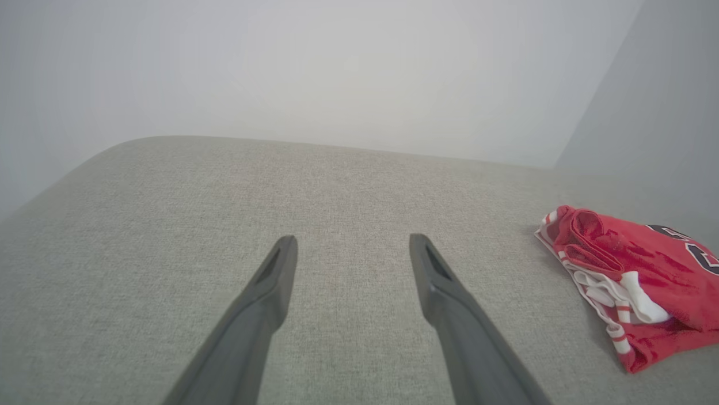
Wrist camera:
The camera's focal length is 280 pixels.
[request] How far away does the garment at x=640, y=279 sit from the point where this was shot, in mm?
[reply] approx. 239 millimeters
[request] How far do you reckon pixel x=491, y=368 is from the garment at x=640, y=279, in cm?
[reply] approx. 28.3 centimeters
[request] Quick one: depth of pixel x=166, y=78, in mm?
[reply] approx. 576 millimeters
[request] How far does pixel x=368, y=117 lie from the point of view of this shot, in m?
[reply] approx. 0.652 meters
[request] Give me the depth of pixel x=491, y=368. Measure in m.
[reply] approx. 0.060 meters
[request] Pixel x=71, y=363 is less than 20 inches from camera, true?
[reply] yes
